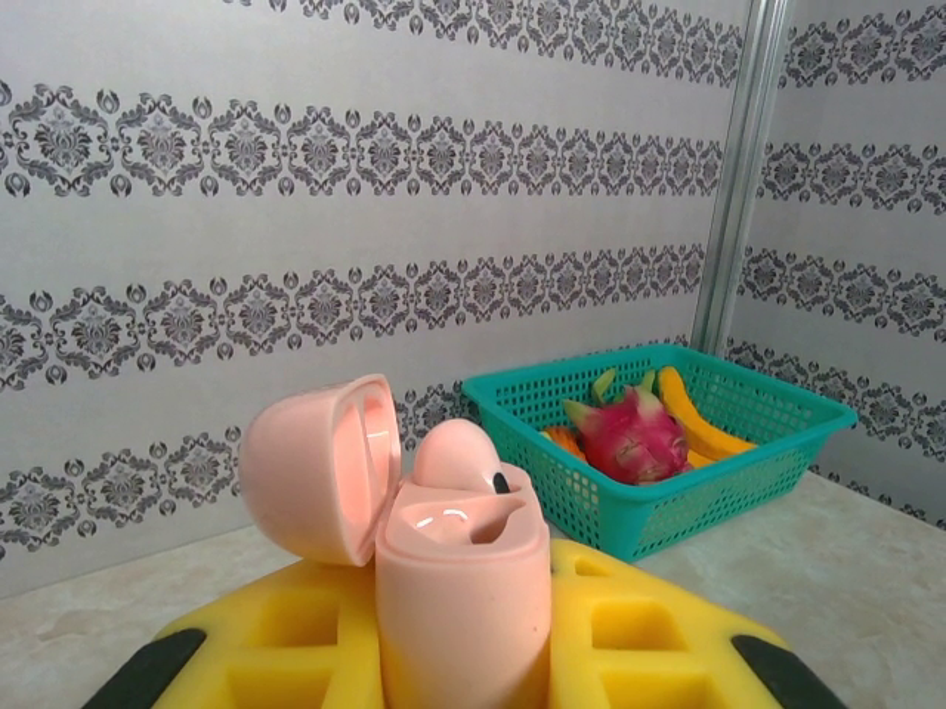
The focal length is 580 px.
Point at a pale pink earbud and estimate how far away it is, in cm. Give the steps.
Location: (458, 458)
Edge pixels: (418, 451), (499, 458)
Apparent size = √((499 - 418)² + (458 - 451)²) = 81 px
Actual size ≈ 1.2 cm
Depth = focal length · actual size / apparent size = 580 · 1.2 / 81 = 8.6 cm
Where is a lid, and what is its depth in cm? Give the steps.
Location: (320, 454)
Edge pixels: (320, 390), (320, 562)
Apparent size = 562 - 390 = 172 px
Actual size ≈ 2.0 cm
Depth = focal length · actual size / apparent size = 580 · 2.0 / 172 = 6.7 cm
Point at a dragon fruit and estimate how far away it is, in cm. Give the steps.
Location: (631, 439)
Edge pixels: (582, 447), (680, 426)
Apparent size = √((680 - 582)² + (447 - 426)²) = 100 px
Actual size ≈ 10.0 cm
Depth = focal length · actual size / apparent size = 580 · 10.0 / 100 = 58.0 cm
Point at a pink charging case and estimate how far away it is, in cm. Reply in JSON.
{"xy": [491, 560], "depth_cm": 6.0}
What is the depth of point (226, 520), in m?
0.53
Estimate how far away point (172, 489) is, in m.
0.50
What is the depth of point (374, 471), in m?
0.08
